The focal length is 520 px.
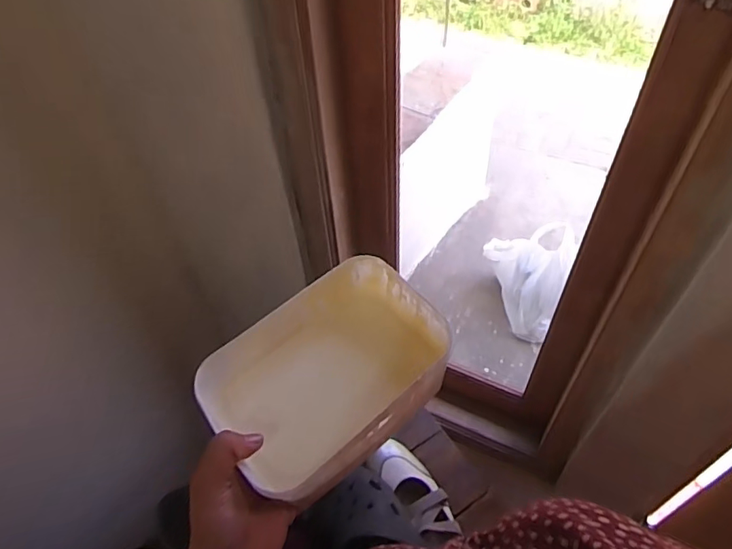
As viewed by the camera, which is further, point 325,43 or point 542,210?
point 542,210

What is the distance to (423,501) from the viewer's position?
701 mm

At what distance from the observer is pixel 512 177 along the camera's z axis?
2.072 meters

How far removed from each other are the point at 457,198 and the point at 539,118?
0.723 m

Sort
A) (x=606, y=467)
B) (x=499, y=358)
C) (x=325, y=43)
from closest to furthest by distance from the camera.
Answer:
1. (x=325, y=43)
2. (x=606, y=467)
3. (x=499, y=358)

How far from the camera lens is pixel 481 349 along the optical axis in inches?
56.35

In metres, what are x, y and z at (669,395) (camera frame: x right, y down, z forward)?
(0.376, 0.149, 0.624)

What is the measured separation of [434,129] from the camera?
1417 mm

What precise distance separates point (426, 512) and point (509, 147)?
1848 mm

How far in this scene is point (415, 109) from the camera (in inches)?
55.28

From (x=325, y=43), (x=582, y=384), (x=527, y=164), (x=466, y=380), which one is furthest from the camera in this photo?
(x=527, y=164)

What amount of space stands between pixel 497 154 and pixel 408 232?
0.863 meters

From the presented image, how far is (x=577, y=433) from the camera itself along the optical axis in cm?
77.6

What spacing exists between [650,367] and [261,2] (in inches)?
22.86

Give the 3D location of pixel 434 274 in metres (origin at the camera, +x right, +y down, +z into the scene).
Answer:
(0.221, -0.002, 1.645)

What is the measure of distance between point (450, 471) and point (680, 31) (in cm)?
62.8

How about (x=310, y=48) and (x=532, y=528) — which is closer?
(x=532, y=528)

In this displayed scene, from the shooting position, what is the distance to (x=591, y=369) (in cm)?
67.4

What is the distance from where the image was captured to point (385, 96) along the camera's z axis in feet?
2.044

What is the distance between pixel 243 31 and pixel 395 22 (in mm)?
162

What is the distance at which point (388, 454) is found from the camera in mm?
731

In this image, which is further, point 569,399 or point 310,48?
point 569,399

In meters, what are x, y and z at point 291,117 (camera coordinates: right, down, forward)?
(-0.085, -0.181, 0.608)
